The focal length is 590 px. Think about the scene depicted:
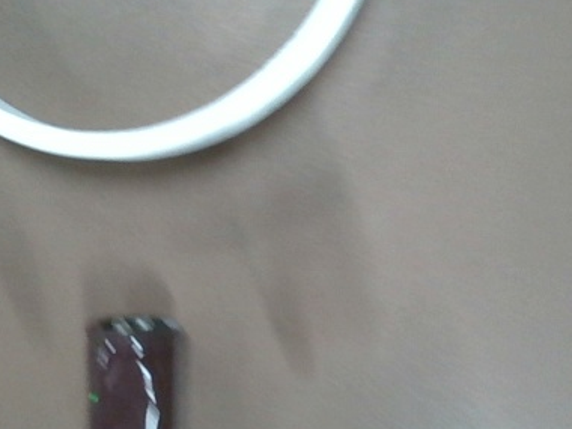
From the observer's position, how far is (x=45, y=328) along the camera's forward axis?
19.5 centimetres

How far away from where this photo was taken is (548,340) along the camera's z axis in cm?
19.3

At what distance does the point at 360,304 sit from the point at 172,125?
0.083 m

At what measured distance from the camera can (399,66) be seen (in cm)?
18.9

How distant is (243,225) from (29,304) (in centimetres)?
8.0

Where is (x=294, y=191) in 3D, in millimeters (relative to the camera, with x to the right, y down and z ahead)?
(2, -7, 191)

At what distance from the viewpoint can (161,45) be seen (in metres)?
0.190

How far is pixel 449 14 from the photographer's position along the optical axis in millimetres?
188

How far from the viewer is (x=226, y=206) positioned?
192mm

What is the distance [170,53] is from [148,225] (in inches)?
2.20

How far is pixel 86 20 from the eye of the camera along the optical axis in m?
0.190

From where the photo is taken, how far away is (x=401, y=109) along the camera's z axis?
0.190 metres

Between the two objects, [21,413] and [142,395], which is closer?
[142,395]

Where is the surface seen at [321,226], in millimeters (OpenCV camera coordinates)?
(11, 4, 192)

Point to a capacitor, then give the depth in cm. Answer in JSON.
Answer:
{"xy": [136, 417], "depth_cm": 17.4}

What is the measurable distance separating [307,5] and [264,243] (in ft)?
0.247
